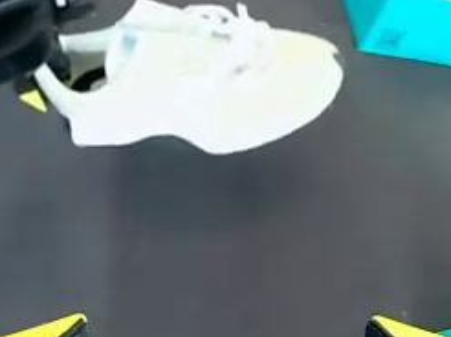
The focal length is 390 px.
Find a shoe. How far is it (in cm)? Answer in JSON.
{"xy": [204, 77], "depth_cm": 31.1}
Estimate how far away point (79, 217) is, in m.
0.404
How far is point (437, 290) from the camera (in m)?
0.410
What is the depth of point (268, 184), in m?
0.441
